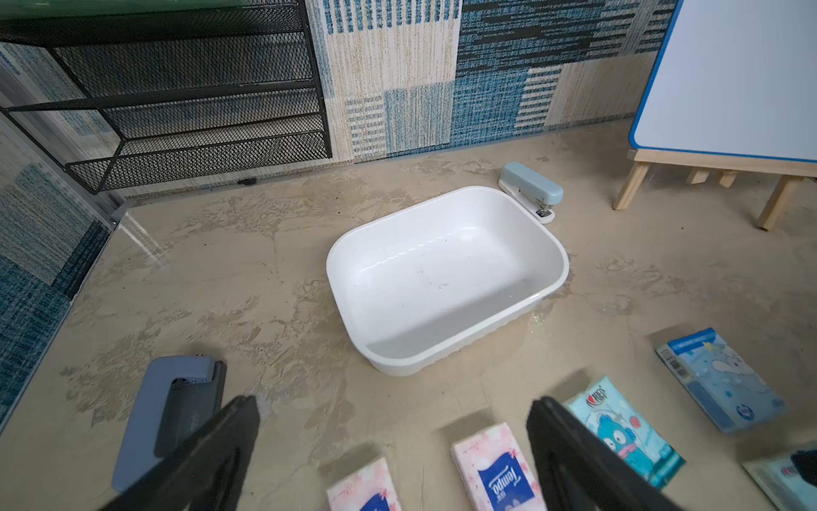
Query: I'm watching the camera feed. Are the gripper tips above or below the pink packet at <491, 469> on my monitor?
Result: The gripper tips appear above the pink packet at <491, 469> in the shot.
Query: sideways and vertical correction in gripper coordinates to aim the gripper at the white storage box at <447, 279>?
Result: You'd move 2.5 in right and 4.2 in down.
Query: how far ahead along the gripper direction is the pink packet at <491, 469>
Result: Close to 2.4 in.
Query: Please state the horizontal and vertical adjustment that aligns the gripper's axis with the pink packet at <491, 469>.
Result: It's 2.9 in right and 6.1 in down in the gripper's frame.
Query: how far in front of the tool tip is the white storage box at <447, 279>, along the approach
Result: 9.4 in or so.
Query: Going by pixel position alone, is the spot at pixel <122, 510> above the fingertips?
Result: No.
